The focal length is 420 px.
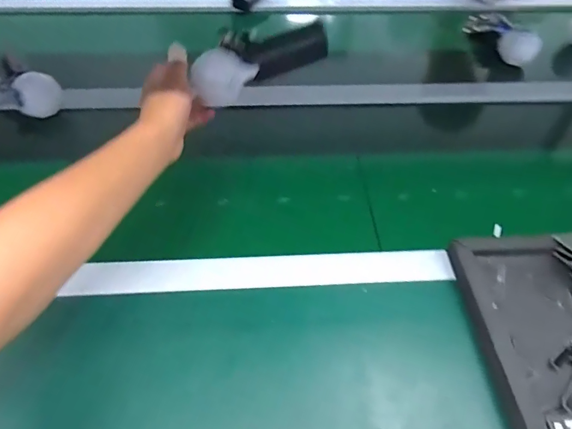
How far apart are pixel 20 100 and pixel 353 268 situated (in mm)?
533

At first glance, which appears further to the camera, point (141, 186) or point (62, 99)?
point (62, 99)

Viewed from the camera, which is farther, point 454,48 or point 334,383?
point 454,48

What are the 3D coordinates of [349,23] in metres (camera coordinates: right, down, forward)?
(0.196, -0.589, 1.306)

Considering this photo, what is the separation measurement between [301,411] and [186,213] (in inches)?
11.36

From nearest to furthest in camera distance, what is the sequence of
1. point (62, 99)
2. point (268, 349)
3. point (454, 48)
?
point (268, 349) → point (62, 99) → point (454, 48)

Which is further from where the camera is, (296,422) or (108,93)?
(108,93)

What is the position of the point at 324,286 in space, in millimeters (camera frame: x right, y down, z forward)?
(42, 77, 458)

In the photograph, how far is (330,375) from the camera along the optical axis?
0.407 meters

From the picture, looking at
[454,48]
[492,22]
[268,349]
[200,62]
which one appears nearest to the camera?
[268,349]

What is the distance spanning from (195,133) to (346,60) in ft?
3.042

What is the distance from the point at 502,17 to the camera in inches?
31.35

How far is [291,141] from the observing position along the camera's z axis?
2.867 feet

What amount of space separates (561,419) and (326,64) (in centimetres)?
124.6

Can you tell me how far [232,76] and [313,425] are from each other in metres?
0.389

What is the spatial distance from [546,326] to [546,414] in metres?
0.092

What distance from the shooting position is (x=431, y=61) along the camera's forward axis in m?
1.298

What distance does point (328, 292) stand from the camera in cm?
45.5

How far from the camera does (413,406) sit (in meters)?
0.388

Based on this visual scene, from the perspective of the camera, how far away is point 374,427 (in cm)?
37.9

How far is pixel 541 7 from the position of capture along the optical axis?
819mm

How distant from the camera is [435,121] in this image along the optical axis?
1.284 meters

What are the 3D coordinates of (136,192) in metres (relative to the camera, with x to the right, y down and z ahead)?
(-0.145, -0.021, 0.412)
